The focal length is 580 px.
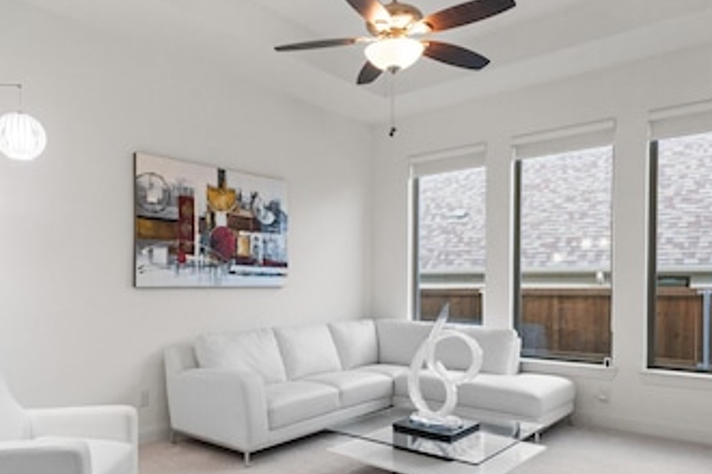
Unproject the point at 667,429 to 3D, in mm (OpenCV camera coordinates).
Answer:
(2367, 1505, 4516)

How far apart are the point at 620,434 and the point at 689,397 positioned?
1.85ft

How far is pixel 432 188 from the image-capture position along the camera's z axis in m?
6.15

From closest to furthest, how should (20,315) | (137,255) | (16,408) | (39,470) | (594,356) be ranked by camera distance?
(39,470) < (16,408) < (20,315) < (137,255) < (594,356)

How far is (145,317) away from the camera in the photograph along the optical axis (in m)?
4.17

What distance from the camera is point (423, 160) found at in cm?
608

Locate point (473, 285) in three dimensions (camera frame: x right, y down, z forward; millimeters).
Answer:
(1122, 505, 5733)

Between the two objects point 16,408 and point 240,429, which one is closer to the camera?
point 16,408

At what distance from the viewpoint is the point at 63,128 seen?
3.77 metres

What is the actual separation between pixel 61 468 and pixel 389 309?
430 centimetres

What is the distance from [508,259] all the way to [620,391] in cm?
143

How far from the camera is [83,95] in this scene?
390cm

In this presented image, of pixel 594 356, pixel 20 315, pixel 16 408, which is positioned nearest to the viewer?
pixel 16 408

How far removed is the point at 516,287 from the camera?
541cm

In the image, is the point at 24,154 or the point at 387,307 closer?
the point at 24,154

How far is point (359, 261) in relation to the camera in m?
6.25

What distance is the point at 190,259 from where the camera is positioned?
4486mm

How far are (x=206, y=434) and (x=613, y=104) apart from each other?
13.5 ft

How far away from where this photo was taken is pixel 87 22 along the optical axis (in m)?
3.89

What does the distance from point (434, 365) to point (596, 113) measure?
2.79m

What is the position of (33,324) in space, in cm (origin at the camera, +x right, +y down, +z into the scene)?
(-208, 57, 350)

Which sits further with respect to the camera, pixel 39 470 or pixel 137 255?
pixel 137 255

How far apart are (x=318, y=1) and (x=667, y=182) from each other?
9.91 ft
